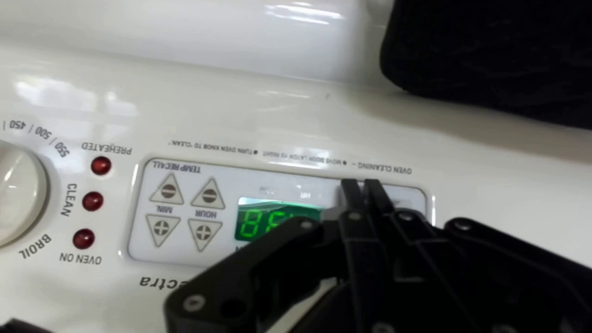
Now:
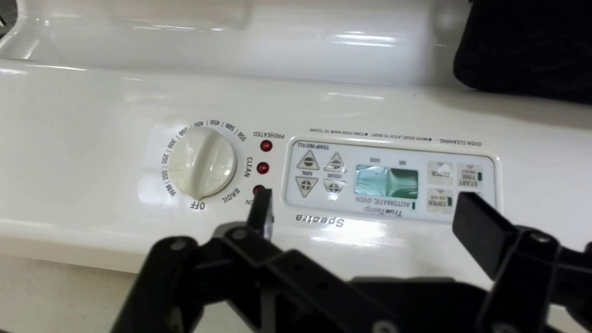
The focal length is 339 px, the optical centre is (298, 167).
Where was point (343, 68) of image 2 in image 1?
[250, 46]
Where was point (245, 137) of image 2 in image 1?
[68, 150]
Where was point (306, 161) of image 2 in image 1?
[164, 190]
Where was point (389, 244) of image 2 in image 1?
hidden
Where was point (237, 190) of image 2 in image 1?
[46, 238]
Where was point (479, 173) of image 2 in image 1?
hidden
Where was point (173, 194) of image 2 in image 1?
out of view
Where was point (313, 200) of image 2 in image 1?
[171, 252]
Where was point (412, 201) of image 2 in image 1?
hidden
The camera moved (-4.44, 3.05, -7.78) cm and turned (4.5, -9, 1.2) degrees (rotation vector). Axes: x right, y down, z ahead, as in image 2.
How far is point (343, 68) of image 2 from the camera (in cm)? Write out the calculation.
Same point in image 1: (250, 46)
Lens distortion: small
Without the rotation = (250, 46) rotated by (-4.5, 9, -1.2) degrees = (302, 77)
Shift in x = 302 − 343 = -41 px
Pixels from centre = 302 − 298 = 4 px
Depth = (focal length × move right − pixels from centre × move ahead) ÷ shift = (339 × (-4.44) − 4 × (-7.78)) ÷ (-41) = (-1505.16 − (-31.12)) ÷ (-41) = -1474.04 ÷ (-41) = 36.0 cm
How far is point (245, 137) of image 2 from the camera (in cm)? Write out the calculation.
Same point in image 1: (68, 150)
Lens distortion: small
Without the rotation = (68, 150) rotated by (-4.5, 9, -1.2) degrees = (139, 181)
Shift in x = 139 − 245 = -106 px
Pixels from centre = 139 − 298 = -159 px
Depth = (focal length × move right − pixels from centre × move ahead) ÷ shift = (339 × (-4.44) − (-159) × (-7.78)) ÷ (-106) = (-1505.16 − 1237.02) ÷ (-106) = -2742.18 ÷ (-106) = 25.9 cm
